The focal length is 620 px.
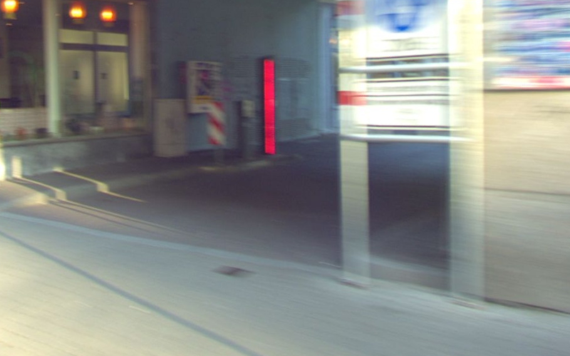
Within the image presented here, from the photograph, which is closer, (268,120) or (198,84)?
(198,84)

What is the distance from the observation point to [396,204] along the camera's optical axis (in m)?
7.80

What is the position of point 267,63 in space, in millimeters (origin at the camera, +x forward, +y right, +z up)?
(12258, -333, 2160)

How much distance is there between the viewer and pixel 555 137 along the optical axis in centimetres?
400

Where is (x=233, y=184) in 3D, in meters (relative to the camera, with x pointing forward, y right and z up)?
(9.71, -0.79, -0.10)

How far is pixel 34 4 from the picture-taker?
41.0 feet

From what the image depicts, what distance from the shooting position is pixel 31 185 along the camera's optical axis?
839 centimetres

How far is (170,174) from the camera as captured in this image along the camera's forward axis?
10063 millimetres

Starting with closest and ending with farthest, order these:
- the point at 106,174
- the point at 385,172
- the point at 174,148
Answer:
1. the point at 106,174
2. the point at 385,172
3. the point at 174,148

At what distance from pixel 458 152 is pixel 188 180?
6.54m

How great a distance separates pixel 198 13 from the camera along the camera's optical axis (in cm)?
1269

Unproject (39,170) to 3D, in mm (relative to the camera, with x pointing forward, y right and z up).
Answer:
(9398, -3841, 75)

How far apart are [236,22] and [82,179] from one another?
6.18m

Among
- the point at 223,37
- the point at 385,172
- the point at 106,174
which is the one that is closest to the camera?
the point at 106,174

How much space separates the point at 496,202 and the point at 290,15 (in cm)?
1242

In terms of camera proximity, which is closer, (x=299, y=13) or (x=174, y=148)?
(x=174, y=148)

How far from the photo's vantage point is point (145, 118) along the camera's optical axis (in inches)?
458

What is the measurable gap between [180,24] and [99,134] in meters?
3.02

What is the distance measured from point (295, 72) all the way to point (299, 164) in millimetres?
4585

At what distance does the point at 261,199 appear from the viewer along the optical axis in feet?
27.1

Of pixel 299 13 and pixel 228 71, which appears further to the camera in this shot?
pixel 299 13

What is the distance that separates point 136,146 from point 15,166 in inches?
107

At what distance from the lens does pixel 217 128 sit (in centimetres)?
1097
